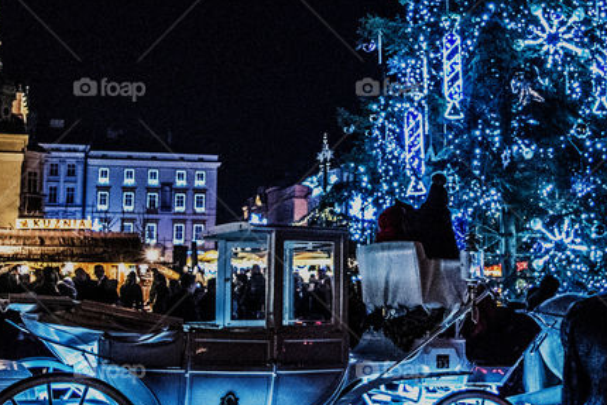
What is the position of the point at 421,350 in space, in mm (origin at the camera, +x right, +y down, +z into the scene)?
(941, 1170, 7886)

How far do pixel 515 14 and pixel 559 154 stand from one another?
2.64 metres

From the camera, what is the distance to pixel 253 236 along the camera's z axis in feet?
25.3

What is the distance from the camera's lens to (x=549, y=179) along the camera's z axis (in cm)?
1721

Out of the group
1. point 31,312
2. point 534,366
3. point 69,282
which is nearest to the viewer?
point 31,312

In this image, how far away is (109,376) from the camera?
23.8 feet

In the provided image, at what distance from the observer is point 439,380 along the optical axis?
823cm

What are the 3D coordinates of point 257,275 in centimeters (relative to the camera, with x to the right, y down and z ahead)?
(-47, 75, 1031)

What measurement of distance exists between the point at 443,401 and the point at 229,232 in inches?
80.7

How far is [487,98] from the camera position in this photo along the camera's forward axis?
59.3 feet

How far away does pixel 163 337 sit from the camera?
717 centimetres

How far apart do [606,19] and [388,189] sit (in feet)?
16.9

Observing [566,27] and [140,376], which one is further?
[566,27]

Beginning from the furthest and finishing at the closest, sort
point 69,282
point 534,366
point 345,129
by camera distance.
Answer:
1. point 345,129
2. point 69,282
3. point 534,366

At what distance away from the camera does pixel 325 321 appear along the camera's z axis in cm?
774

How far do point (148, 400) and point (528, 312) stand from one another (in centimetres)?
386

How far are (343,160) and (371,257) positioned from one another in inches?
443

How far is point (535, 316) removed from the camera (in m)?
9.09

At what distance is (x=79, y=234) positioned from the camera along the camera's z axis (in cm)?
2817

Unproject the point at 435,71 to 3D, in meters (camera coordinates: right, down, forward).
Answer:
(2.49, -2.47, 18.30)

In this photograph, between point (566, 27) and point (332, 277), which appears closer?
point (332, 277)

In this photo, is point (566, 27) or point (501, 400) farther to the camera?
point (566, 27)

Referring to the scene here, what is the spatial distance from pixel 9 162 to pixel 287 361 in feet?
137
